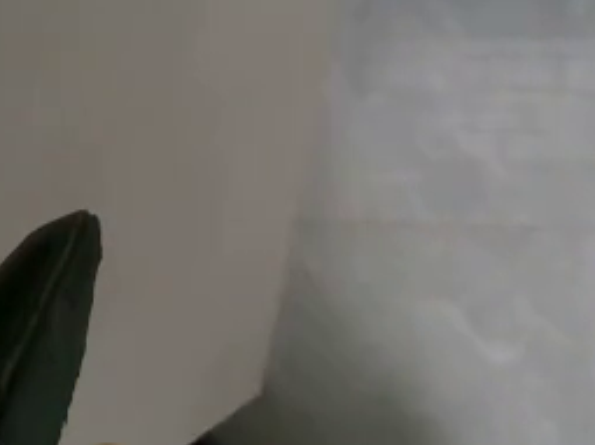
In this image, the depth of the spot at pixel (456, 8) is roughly 0.768 m.
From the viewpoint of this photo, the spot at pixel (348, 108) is 0.774 m away.
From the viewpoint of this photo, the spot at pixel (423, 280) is 0.751 m away.
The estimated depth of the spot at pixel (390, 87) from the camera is 0.771 m.
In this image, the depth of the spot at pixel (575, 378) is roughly 0.725 m.
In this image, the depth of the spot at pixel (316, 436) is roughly 0.750 m.
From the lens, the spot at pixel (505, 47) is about 0.760 m away.
